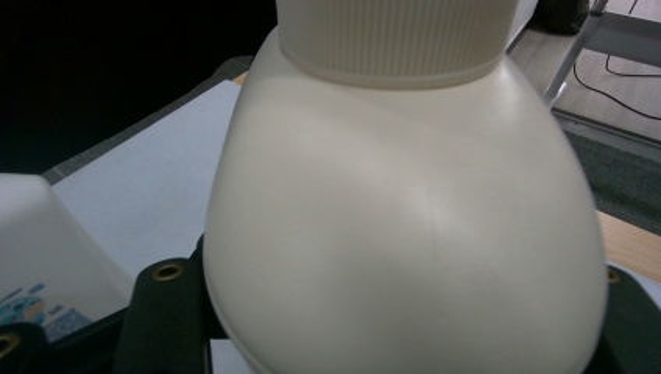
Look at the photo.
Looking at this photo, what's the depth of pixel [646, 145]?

52.7 inches

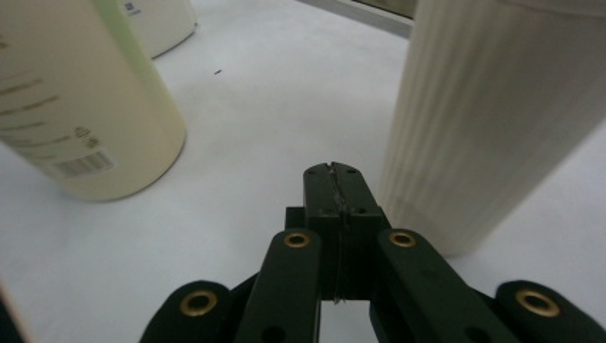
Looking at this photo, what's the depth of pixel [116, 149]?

5.8 inches

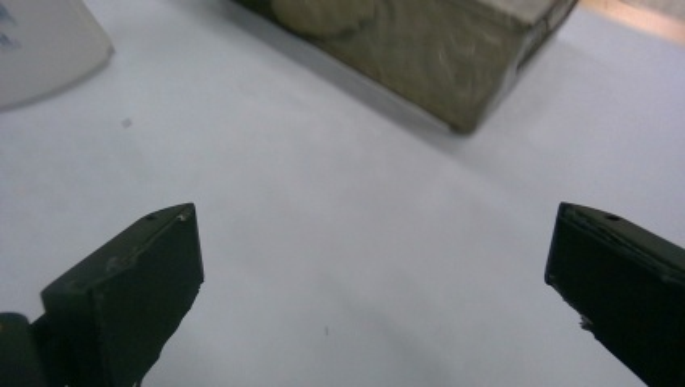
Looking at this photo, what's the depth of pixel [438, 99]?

8.5 inches

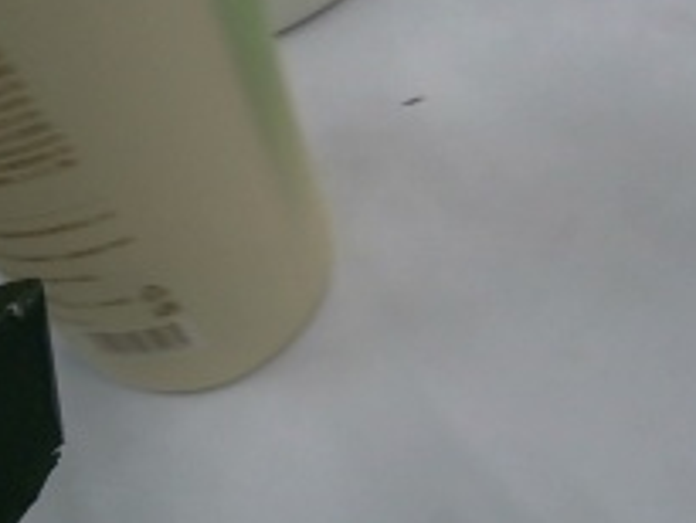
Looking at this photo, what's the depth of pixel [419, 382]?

7.4 inches

